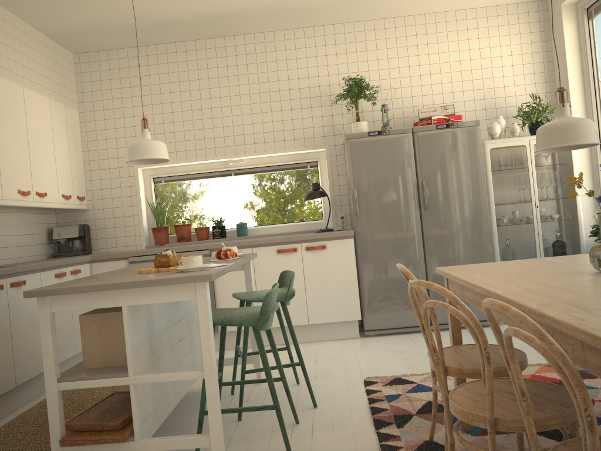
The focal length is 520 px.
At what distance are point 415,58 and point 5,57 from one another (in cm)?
349

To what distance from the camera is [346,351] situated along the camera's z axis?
4079 millimetres

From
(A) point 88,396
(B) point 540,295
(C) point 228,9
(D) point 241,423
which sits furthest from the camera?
(C) point 228,9

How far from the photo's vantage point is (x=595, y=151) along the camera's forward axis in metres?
4.57

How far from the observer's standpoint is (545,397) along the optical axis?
1630 millimetres

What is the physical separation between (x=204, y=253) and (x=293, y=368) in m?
1.52

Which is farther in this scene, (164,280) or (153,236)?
(153,236)

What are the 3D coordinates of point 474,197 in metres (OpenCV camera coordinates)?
(1.47, -0.21, 4.41)

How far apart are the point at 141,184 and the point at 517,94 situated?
371cm

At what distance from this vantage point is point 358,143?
445cm

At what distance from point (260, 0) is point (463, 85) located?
6.73ft

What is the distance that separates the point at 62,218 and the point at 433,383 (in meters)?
4.18

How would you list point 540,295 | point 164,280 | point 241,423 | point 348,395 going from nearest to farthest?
1. point 540,295
2. point 164,280
3. point 241,423
4. point 348,395

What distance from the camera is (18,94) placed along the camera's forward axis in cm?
407

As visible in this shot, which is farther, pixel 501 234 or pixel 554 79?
pixel 554 79

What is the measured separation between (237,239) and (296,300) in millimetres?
952

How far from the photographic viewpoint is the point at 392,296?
4.44 m

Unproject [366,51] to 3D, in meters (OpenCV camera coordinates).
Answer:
(0.63, -1.62, 4.97)

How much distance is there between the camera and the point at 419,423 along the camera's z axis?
2.53 meters

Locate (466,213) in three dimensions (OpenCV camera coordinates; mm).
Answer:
(1405, -70, 4410)

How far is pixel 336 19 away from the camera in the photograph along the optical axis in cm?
486

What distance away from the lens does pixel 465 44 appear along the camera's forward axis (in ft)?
16.1

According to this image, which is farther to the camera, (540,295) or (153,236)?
(153,236)
